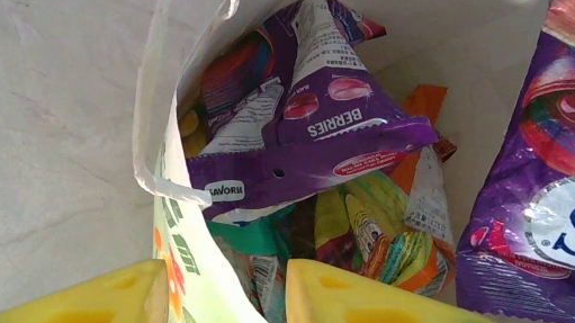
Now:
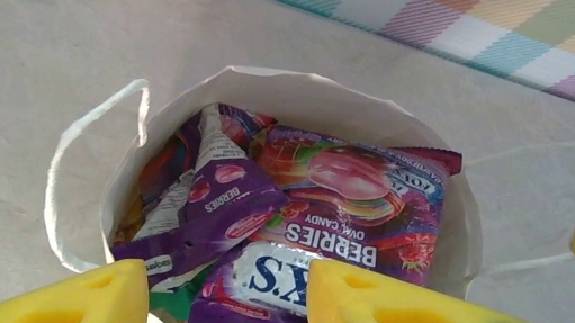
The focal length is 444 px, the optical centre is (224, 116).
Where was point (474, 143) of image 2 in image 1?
hidden
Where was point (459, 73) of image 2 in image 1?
hidden
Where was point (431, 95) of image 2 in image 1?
hidden
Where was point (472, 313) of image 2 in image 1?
on the gripper
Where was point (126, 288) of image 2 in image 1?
on the gripper
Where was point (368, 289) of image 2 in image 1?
on the gripper
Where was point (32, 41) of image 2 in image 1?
out of view
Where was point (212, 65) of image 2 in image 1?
out of view
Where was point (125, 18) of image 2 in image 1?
out of view
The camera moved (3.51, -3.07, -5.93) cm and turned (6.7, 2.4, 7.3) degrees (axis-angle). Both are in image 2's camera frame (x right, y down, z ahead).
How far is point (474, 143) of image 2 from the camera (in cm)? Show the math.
In image 1: hidden, so can't triangulate
Estimated depth: about 66.1 cm
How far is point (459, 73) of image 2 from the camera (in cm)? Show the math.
In image 1: hidden, so can't triangulate
Estimated depth: about 71.7 cm
